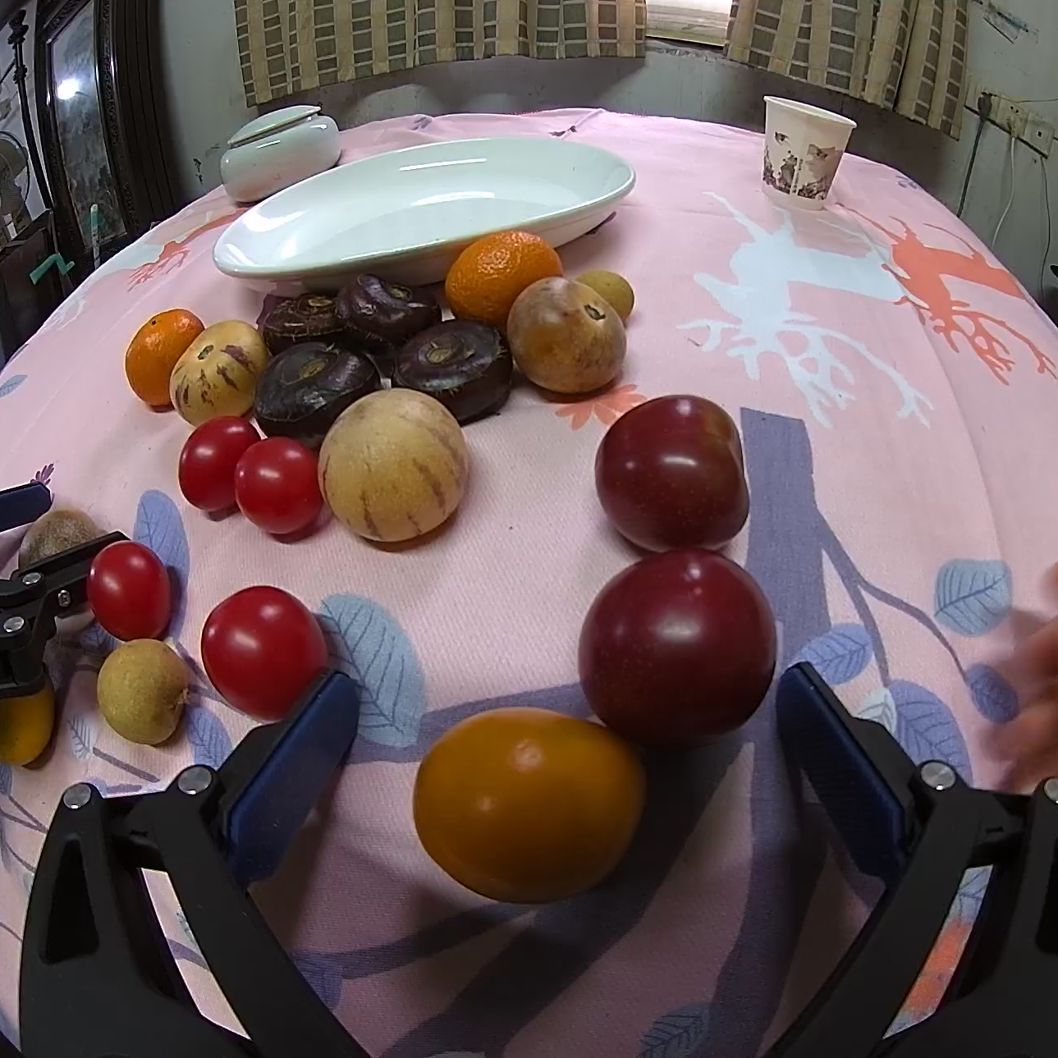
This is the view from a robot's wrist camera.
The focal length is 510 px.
Which 3D move takes the white plate at (395, 215) to the paper cup at (805, 137), stated as camera left/right, up/down and forward/back distances?
Options: 28.4 cm right; 7.0 cm up; 2.6 cm back | 28.4 cm left; 7.0 cm down; 2.6 cm back | 28.4 cm right; 7.0 cm down; 2.6 cm back | 28.4 cm left; 7.0 cm up; 2.6 cm back
28.4 cm right; 7.0 cm up; 2.6 cm back
Based on the photo, is the dark red round plum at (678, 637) too wide to grip with fingers that open to 2 cm?
Options: No | Yes
Yes
The spot occupied by the white plate at (395, 215) is where the white jar at (290, 144) needs to end up; what move in the camera's left/right, up/down and forward/back directions gets it there?
Options: 16.3 cm left; 17.5 cm down; 6.1 cm back | 16.3 cm right; 17.5 cm up; 6.1 cm back | 16.3 cm right; 17.5 cm down; 6.1 cm back | 16.3 cm left; 17.5 cm up; 6.1 cm back
16.3 cm right; 17.5 cm down; 6.1 cm back
